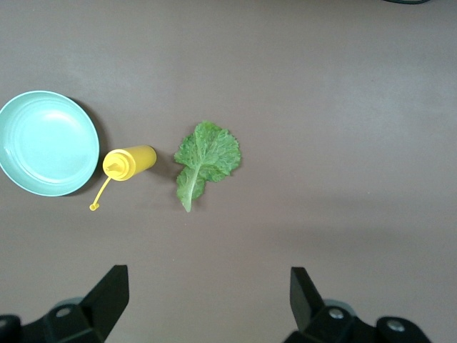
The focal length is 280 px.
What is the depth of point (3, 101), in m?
0.527
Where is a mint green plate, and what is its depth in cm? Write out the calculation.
Location: (50, 146)
Opposite edges: (49, 91), (49, 196)
Size in the image = 196 - 91 = 105 px
Real size ≈ 19.7 cm
Depth = focal length * real size / size in the image = 280 * 19.7 / 105 = 52.5 cm
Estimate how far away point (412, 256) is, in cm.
58.4
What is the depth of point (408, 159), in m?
0.550
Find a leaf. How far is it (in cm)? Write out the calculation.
Location: (208, 153)
Opposite edges: (178, 185), (229, 134)
Size in the image = sqrt((229 - 178)^2 + (185 - 134)^2) = 72 px
Real size ≈ 14.0 cm
Depth = focal length * real size / size in the image = 280 * 14.0 / 72 = 54.4 cm
